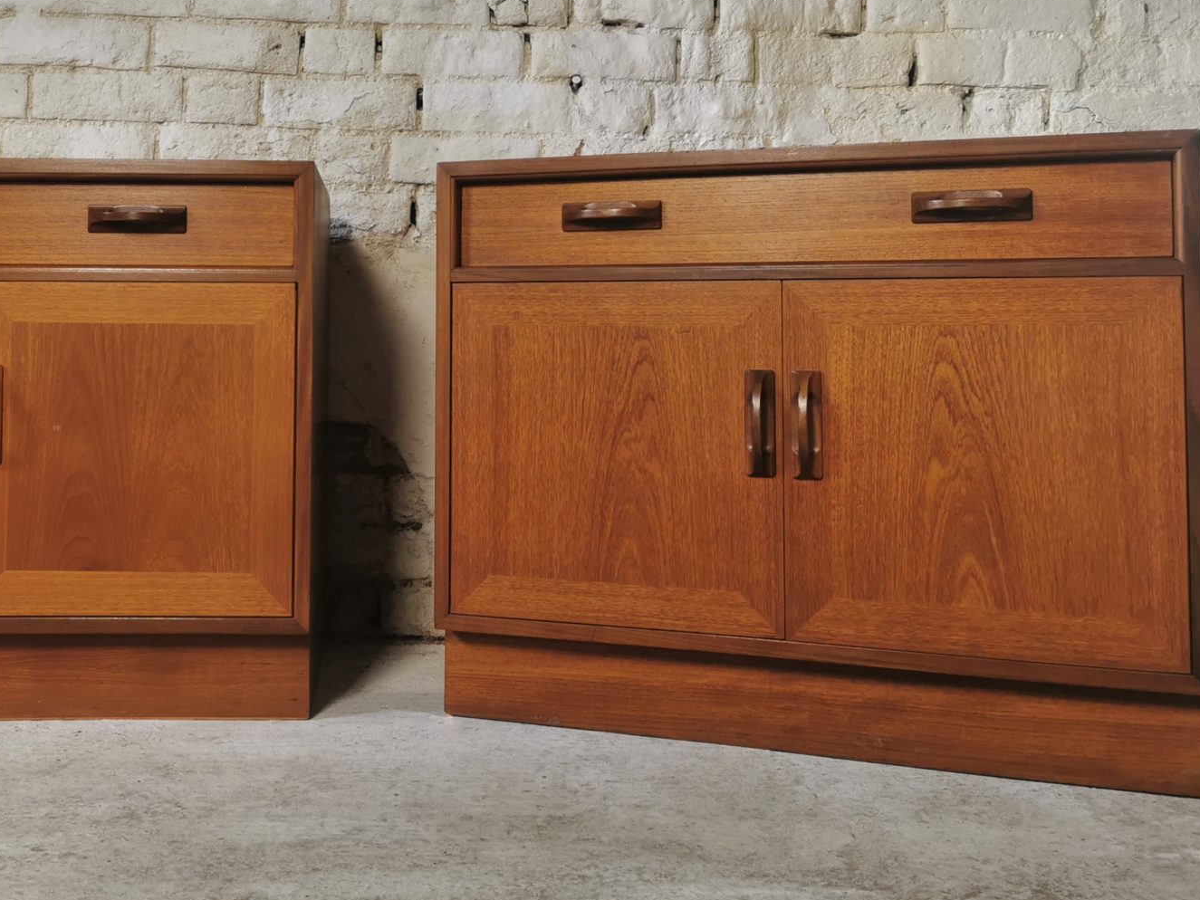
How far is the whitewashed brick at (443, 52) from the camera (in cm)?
227.0
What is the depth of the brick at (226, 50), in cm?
231.3
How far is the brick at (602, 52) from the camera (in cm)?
231.2
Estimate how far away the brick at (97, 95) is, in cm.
224.5
